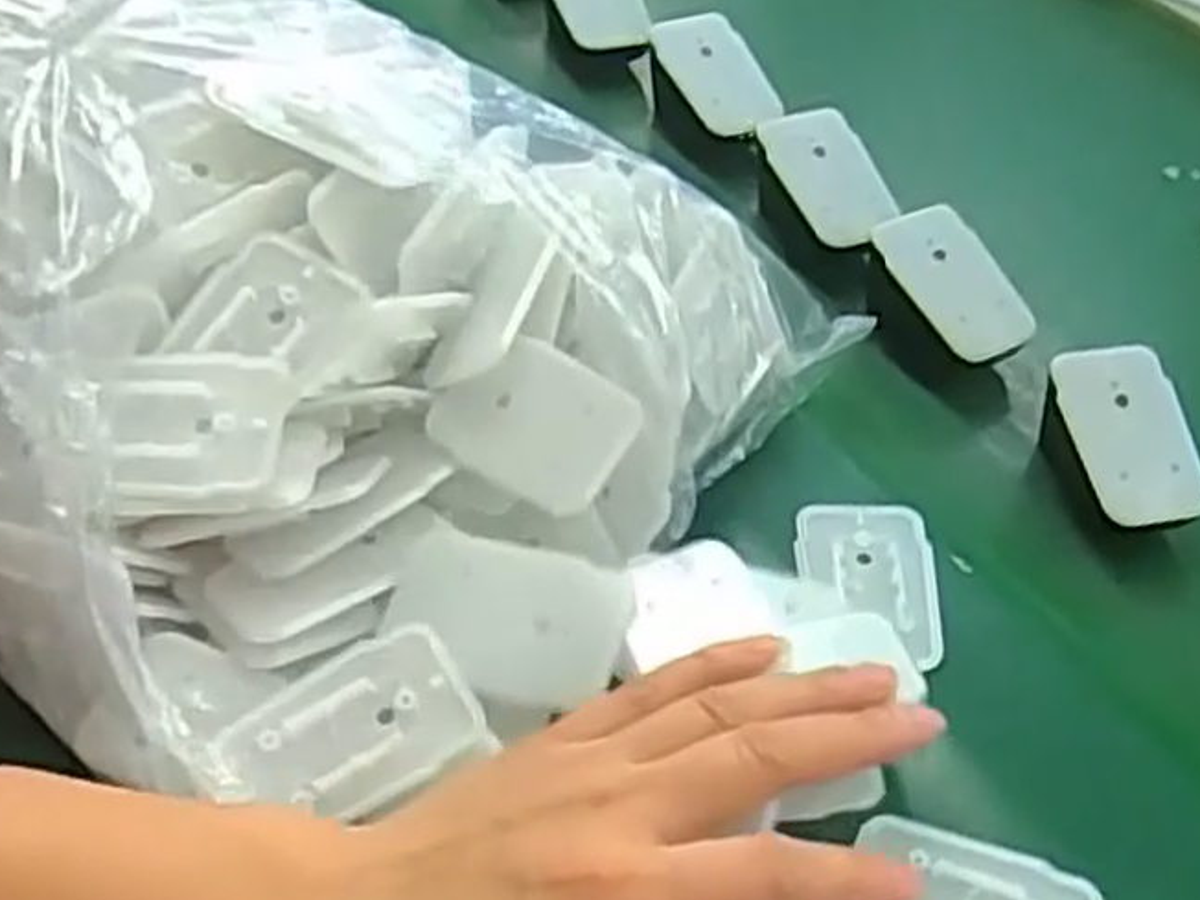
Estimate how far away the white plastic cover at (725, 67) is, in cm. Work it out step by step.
Edge pixels: (669, 20), (751, 133)
True span ≈ 6.6 cm
Apparent span = √((751 − 669)² + (133 − 20)²) = 140 px
Focal length ≈ 1340 px
Depth = focal length × true span / apparent span = 1340 × 6.6 / 140 = 63.2 cm
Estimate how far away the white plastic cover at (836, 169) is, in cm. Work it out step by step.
Edge pixels: (787, 115), (869, 243)
True span ≈ 6.5 cm
Apparent span = √((869 − 787)² + (243 − 115)²) = 152 px
Depth = focal length × true span / apparent span = 1340 × 6.5 / 152 = 57.3 cm
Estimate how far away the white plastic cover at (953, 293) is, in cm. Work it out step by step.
Edge pixels: (903, 214), (1009, 354)
True span ≈ 7.0 cm
Apparent span = √((1009 − 903)² + (354 − 214)²) = 176 px
Depth = focal length × true span / apparent span = 1340 × 7.0 / 176 = 53.3 cm
